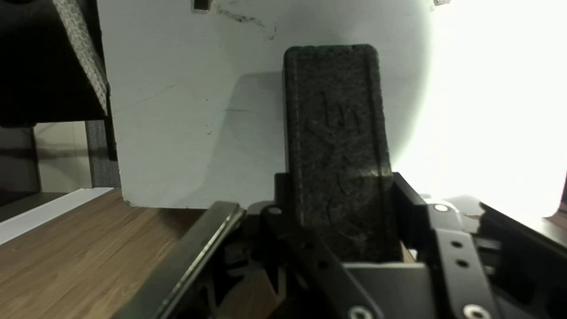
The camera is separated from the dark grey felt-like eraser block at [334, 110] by 15.8 centimeters.
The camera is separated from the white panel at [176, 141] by 22.7 centimeters.
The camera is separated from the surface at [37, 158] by 126.1 centimeters.
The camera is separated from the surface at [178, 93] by 22.0 centimeters.
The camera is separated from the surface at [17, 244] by 80.1 centimeters.
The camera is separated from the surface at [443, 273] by 8.5 centimeters.
